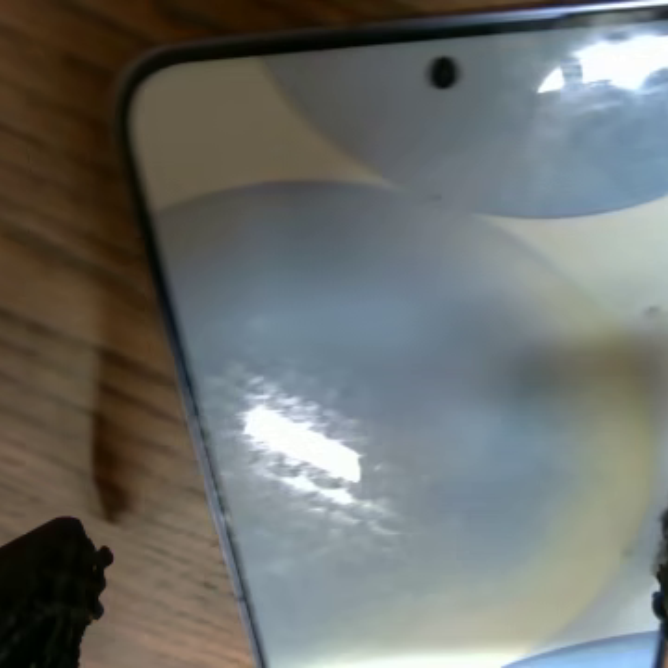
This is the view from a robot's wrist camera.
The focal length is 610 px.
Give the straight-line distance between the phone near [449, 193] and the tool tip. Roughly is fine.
2 in away.
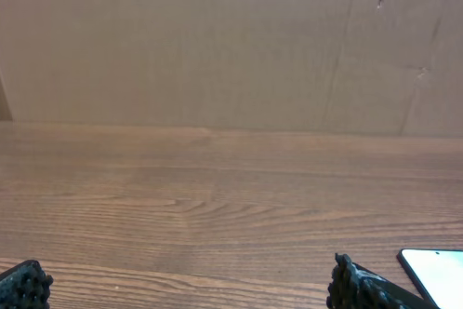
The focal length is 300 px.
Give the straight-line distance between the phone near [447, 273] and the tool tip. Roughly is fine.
13 in away.
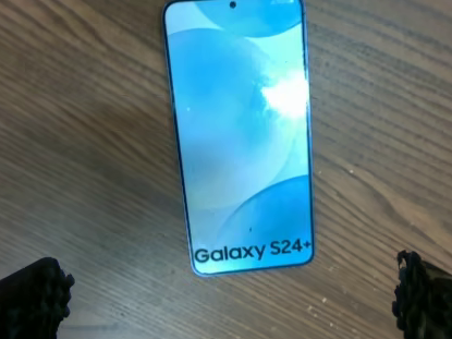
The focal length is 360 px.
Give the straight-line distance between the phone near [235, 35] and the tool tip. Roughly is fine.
5 in away.
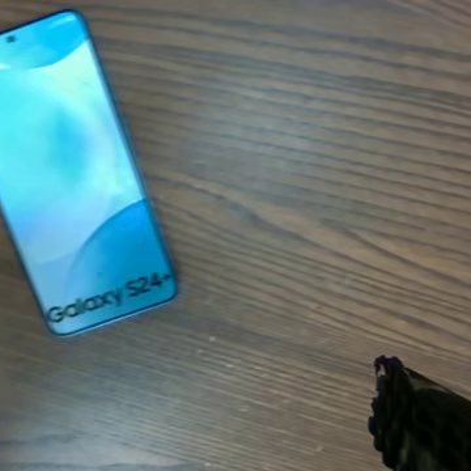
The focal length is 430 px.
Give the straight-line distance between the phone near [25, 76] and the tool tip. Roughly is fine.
7 in away.
